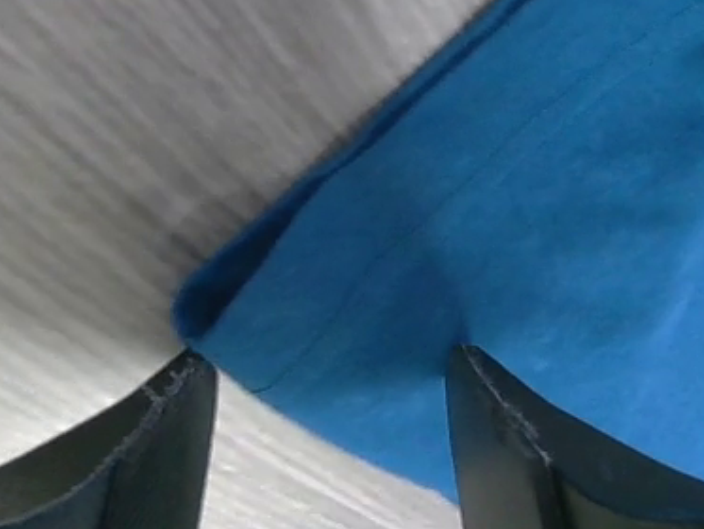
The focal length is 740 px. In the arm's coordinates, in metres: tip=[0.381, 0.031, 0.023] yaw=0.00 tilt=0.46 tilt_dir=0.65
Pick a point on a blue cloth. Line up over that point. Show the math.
Blue cloth: at (663, 186)
Spot straight below the gripper: (336, 357)
Offset right in the picture: about 0.071 m
Offset up in the picture: about 0.028 m
Picture right, in the arm's axes = (cos(yaw), sin(yaw)) = (cos(0.00), sin(0.00)) = (1.000, 0.000)
Picture up, in the arm's axes = (-sin(yaw), cos(yaw)) = (0.000, 1.000)
Move = offset right * picture right + offset up * picture up = 0.071 * (1.000, 0.000) + 0.028 * (0.000, 1.000) = (0.071, 0.028) m
Goal = tip + move = (0.381, 0.031) + (0.071, 0.028) = (0.452, 0.059) m
Distance to move = sqrt(0.071^2 + 0.028^2) = 0.076 m
Lined up before the move (within 0.02 m)? 0.076 >= 0.02, so no
